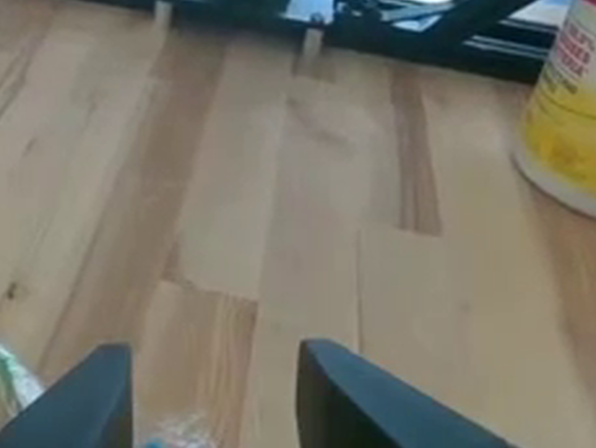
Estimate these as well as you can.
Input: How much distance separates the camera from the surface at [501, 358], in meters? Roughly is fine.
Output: 0.37 m from the camera.
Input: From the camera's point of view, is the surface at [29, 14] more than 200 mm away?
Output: Yes
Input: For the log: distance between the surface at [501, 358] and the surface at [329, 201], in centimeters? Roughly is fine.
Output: That's roughly 12 cm.
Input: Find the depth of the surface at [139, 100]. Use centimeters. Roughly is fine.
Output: 49 cm from the camera.
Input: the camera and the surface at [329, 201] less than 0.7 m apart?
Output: Yes
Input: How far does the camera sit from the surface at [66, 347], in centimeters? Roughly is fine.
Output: 32 cm from the camera.
